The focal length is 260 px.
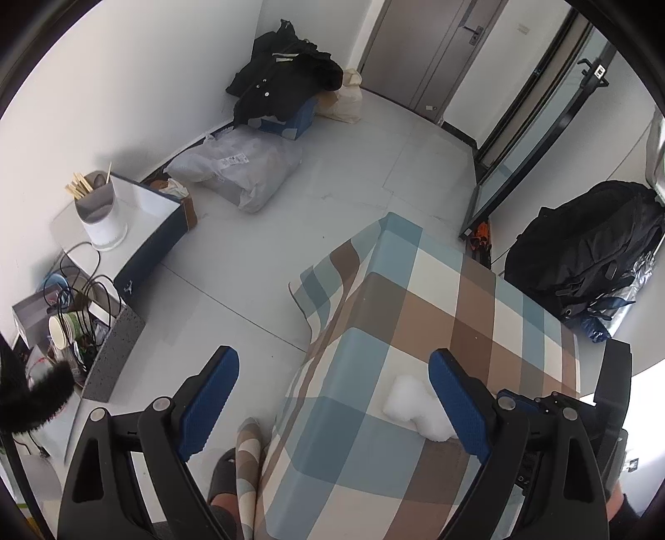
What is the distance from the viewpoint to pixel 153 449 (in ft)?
0.150

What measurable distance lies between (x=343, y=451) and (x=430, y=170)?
1460mm

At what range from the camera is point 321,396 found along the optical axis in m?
0.182

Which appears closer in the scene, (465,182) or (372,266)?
(372,266)

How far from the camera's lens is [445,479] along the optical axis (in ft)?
0.540

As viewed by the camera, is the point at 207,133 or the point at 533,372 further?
the point at 207,133

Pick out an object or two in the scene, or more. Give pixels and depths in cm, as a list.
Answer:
- grey plastic bag (245,170): 69.5 cm
- black jacket (283,87): 67.1 cm

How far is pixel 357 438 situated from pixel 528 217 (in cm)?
95.3

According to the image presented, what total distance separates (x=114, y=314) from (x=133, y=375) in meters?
0.168

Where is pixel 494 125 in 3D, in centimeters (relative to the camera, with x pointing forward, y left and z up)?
(147.9, -132.9, 129.2)

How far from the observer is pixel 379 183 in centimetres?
104.6

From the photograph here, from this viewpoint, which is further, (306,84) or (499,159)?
(499,159)

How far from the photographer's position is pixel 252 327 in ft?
2.011

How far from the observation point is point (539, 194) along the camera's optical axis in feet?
2.176

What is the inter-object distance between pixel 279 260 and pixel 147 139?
612mm

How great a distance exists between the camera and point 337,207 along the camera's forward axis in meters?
0.896

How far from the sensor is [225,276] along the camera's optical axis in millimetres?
656

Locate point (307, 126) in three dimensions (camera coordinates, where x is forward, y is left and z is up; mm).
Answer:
(1093, 120, 778)
